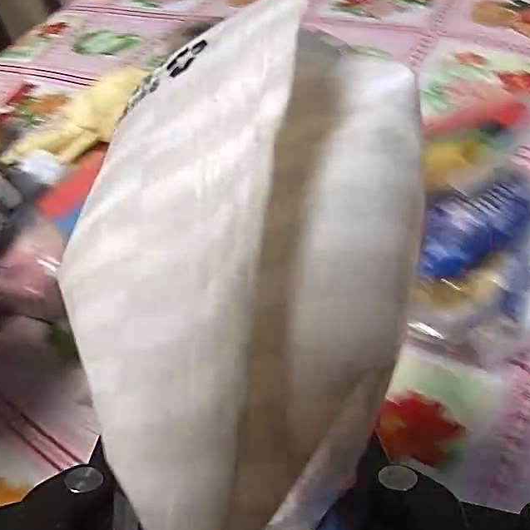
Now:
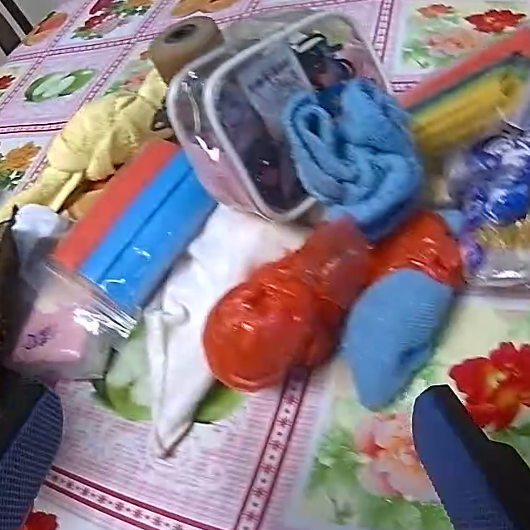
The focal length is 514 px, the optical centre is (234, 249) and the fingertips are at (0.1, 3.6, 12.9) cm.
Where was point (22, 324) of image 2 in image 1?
out of view
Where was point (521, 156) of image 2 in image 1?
[465, 220]
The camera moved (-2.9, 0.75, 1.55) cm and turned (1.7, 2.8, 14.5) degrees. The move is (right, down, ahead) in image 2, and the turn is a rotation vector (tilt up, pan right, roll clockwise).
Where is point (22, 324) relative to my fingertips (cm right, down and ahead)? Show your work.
Match in image 1: out of view, so can't triangulate
Estimated depth: about 23.3 cm
Right of the camera: about -10.3 cm
Down from the camera: about 3.7 cm
From the fingertips = (right, down, depth) - fingertips = (-10.3, 3.7, 23.3) - (0.1, 3.6, 12.9) = (-10.4, 0.1, 10.4) cm
If I closed now, would that point be between the fingertips? no
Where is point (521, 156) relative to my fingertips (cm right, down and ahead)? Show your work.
Match in image 1: (465, 220)
Lens distortion: too large to triangulate
Estimated depth: about 15.0 cm
Right of the camera: about 9.6 cm
Down from the camera: about -3.1 cm
From the fingertips = (right, down, depth) - fingertips = (9.6, -3.1, 15.0) - (0.1, 3.6, 12.9) = (9.5, -6.7, 2.1) cm
If I closed now, would that point be between the fingertips? no
